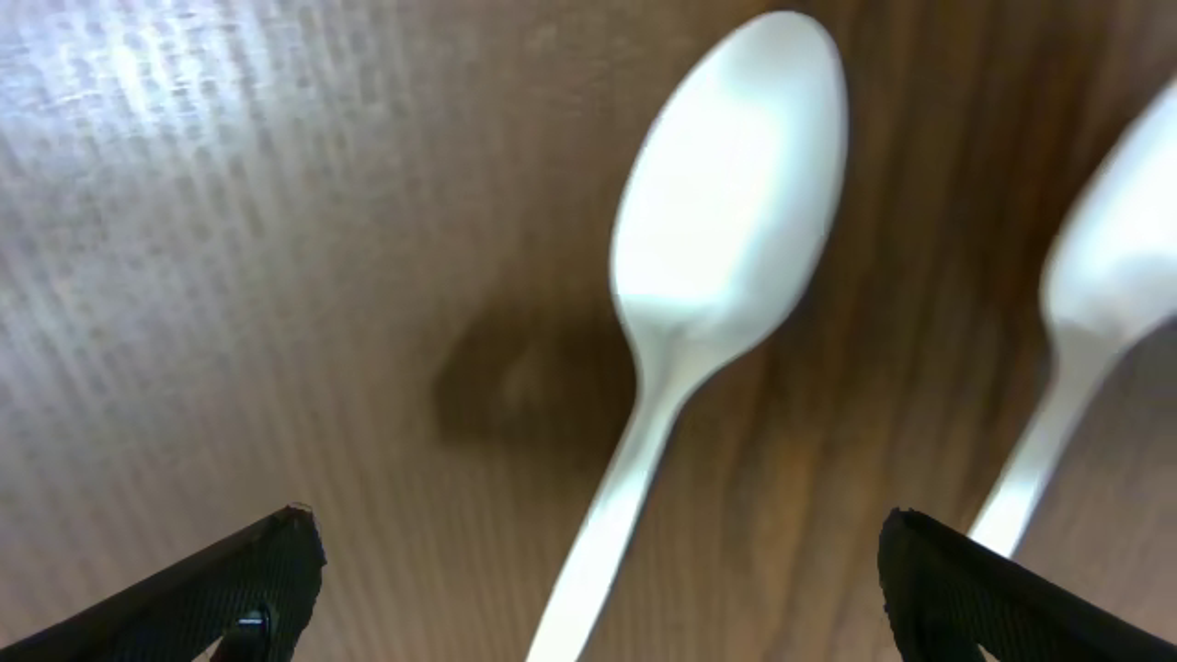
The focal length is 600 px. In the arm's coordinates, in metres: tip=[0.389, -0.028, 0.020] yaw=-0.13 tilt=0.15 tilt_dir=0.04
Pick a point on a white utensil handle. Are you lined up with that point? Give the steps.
White utensil handle: pixel (607, 530)
Where the gripper would land: (566, 432)
Offset right in the picture ≈ 0.008 m
Offset up in the picture ≈ -0.026 m
Picture right, in the arm's axes = (cos(yaw), sin(yaw)) = (cos(-0.13), sin(-0.13)) = (0.992, -0.130)
Picture up, in the arm's axes = (-sin(yaw), cos(yaw)) = (0.130, 0.992)
Move = offset right × picture right + offset up × picture up = 0.008 × (0.992, -0.130) + (-0.026) × (0.130, 0.992) = (0.005, -0.027) m
Target = tip + move = (0.389, -0.028) + (0.005, -0.027) = (0.394, -0.055) m
Distance to move = √(0.005² + (-0.027)²) = 0.027 m
Lined up (within 0.02 m)? 0.027 ≥ 0.02, so no
